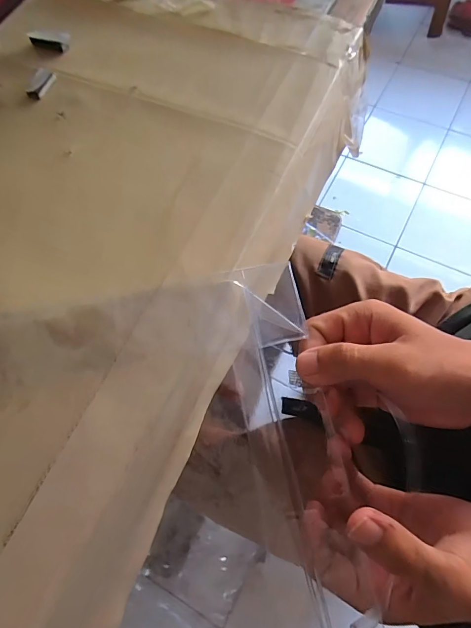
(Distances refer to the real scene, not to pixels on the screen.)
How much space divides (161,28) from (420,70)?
2.024 m

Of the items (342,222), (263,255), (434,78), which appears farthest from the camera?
(434,78)

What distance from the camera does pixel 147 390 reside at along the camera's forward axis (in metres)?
0.215

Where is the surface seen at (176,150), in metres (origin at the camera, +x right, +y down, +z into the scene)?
(-0.045, -0.125, 0.279)

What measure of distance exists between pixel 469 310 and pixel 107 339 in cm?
39.1

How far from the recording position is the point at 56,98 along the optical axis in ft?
1.025

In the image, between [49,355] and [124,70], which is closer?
[49,355]

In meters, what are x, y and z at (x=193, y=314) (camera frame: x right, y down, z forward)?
(-0.026, 0.000, 0.231)

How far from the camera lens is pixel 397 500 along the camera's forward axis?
0.798 ft

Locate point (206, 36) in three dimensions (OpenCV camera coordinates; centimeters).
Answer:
(-2.6, -25.0, 33.0)

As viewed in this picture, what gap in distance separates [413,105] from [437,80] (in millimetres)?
178

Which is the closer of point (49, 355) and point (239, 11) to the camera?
point (49, 355)

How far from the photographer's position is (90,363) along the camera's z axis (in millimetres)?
218

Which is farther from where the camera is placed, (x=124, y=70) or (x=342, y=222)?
(x=342, y=222)

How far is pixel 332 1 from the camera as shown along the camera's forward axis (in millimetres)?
348

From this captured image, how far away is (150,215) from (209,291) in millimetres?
73

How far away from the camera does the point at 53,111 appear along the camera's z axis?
12.14 inches

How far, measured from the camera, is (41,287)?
240 mm

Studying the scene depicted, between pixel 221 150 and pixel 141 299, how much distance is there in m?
0.133

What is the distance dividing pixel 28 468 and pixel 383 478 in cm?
32.3

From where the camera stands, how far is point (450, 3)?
1998 millimetres

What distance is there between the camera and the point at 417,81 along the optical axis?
5.941 ft

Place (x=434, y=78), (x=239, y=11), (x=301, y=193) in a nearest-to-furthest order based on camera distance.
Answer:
(x=301, y=193)
(x=239, y=11)
(x=434, y=78)
